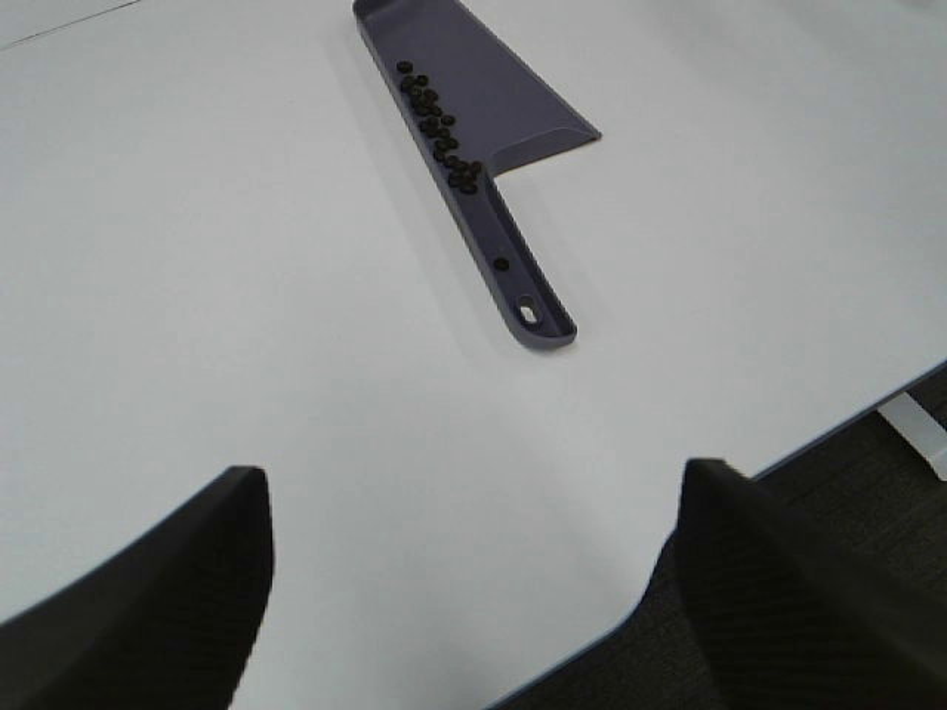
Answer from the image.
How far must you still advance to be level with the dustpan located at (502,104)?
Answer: About 0.396 meters, forward only.
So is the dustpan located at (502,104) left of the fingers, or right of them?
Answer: Right for the dustpan located at (502,104).
